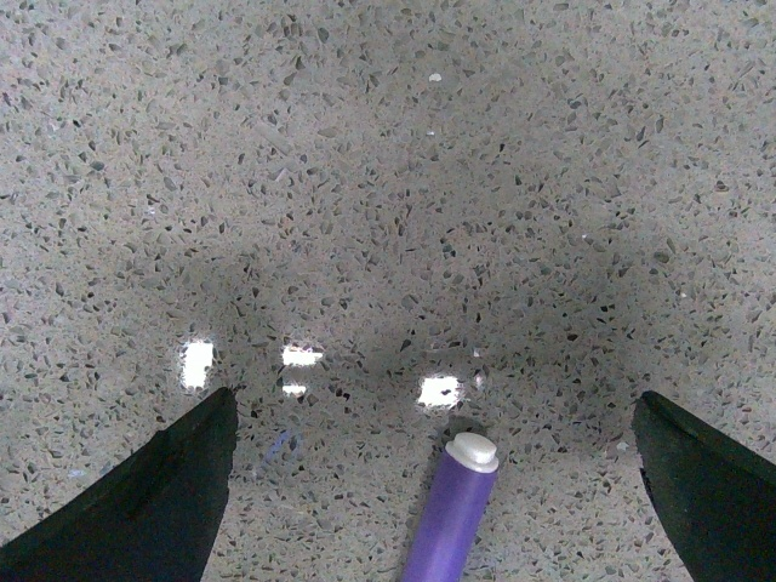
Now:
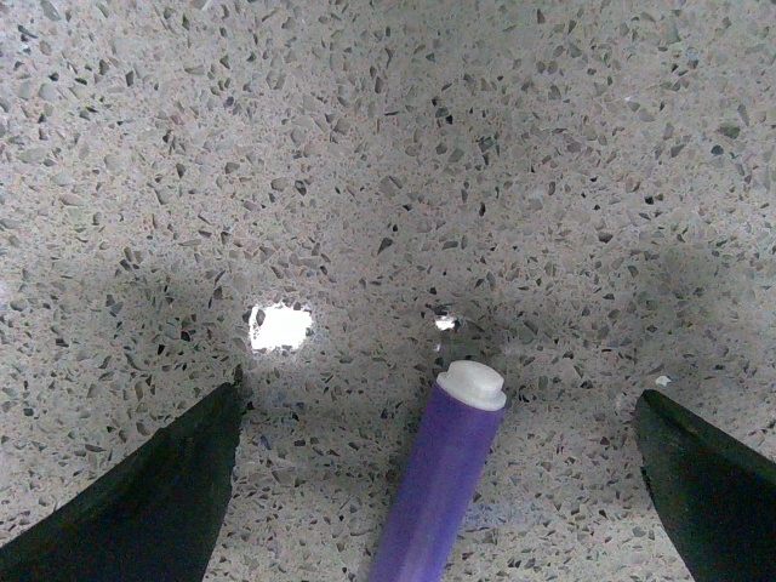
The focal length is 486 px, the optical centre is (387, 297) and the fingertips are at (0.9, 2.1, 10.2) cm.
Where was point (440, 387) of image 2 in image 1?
[447, 453]
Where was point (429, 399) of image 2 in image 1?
[440, 463]
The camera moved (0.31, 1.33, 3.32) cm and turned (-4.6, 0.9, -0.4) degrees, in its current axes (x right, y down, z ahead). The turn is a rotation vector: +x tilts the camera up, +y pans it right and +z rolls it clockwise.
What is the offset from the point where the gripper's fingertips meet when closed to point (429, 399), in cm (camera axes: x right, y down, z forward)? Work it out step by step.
In image 1: (440, 463)
Lens distortion: small
With the camera's turn undone = (440, 463) rotated by (4.6, -0.9, 0.4) degrees = (430, 421)
Disparity in y = 421 - 399 = 22 px
Pixels from centre = 421 - 297 = 124 px
Depth = (focal length * move down - pixels from centre * move ahead) / disparity = (486 * 1.33 - 124 * 3.32) / 22 = (646.38 - 411.68) / 22 = 234.7 / 22 = 10.7 cm
Right of the camera = (x - centre x) * depth / focal length = (429 - 387) * 10.7 / 486 = 0.9 cm
Down from the camera = (y - centre y) * depth / focal length = (399 - 297) * 10.7 / 486 = 2.2 cm
From the fingertips = (right, down, depth) - fingertips = (0.9, 2.2, 10.7) - (0.9, 2.1, 10.2) = (0.0, 0.1, 0.5) cm
Between the fingers? yes
